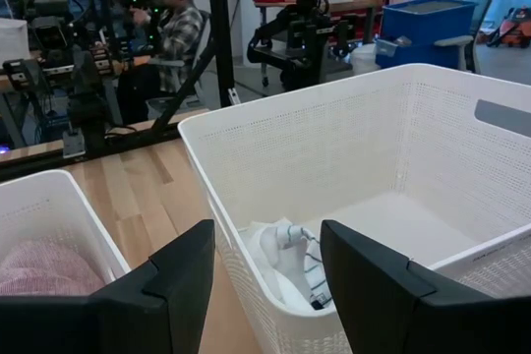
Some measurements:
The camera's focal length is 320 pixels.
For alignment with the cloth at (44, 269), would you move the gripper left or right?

Left.

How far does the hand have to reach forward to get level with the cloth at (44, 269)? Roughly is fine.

About 4 inches.

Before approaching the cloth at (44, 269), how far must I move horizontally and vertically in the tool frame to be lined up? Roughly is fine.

6 inches to the left, 4 inches down.

